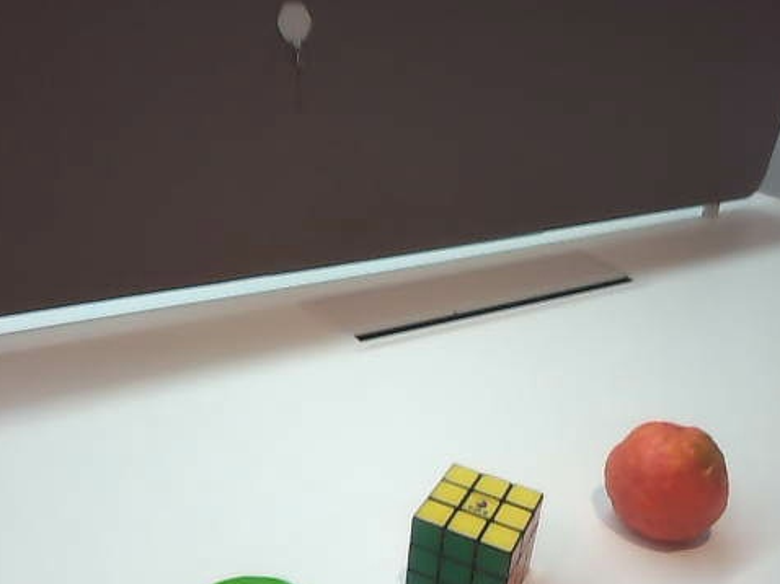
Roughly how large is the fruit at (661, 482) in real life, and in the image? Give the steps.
True size ≈ 7.1 cm
Edge pixels: (606, 482), (726, 482)
Size in pixels = 726 - 606 = 120 px
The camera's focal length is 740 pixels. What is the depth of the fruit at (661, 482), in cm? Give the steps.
Distance from the camera = focal length · true size / size in pixels = 740 · 7.1 / 120 = 43.8 cm
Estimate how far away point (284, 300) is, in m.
0.743
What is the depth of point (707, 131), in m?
1.002
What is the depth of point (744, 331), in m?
0.769
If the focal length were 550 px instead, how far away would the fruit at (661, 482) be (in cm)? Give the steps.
Distance from the camera = focal length · true size / size in pixels = 550 · 7.1 / 120 = 32.5 cm
